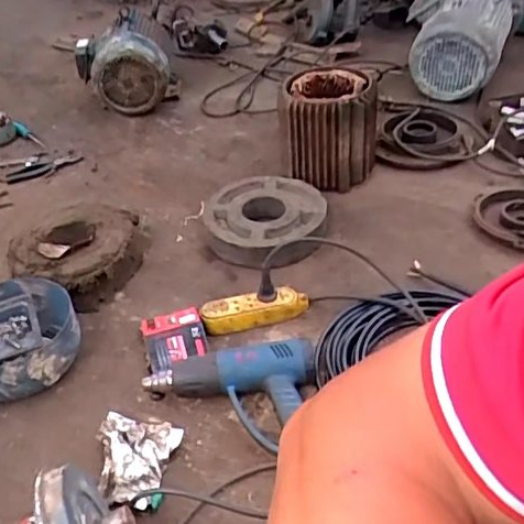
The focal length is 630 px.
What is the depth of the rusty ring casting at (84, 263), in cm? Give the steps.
Edge pixels: (6, 257), (143, 257)
Physical size ≈ 27.9 cm
Apparent size = 143 − 6 = 137 px
Depth = focal length × physical size ÷ apparent size = 630 × 27.9 ÷ 137 = 128.3 cm
